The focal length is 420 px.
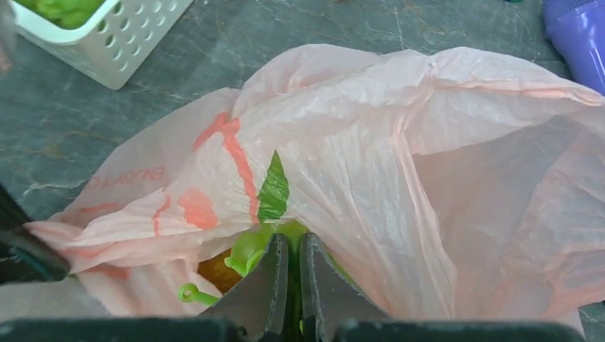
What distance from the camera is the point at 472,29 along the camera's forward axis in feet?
1.206

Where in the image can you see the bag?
(473, 154)

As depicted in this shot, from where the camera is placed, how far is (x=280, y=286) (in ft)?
0.305

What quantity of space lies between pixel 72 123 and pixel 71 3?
0.277 ft

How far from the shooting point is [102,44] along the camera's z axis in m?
0.258

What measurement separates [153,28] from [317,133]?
0.207 m

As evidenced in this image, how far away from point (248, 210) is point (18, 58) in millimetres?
262

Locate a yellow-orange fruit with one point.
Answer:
[217,270]

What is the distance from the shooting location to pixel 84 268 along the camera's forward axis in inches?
8.86

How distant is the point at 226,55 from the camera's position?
33.4 cm

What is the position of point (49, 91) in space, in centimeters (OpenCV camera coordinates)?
(-18.5, -5.8, 30.9)

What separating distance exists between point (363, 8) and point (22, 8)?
0.805ft

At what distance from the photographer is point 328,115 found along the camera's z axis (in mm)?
151

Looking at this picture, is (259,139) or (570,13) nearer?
(259,139)

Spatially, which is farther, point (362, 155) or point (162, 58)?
point (162, 58)

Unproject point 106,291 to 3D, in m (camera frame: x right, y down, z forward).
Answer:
(-0.112, 0.069, 0.235)

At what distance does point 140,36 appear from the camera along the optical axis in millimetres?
294

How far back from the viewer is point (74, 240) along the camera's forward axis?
21.1cm
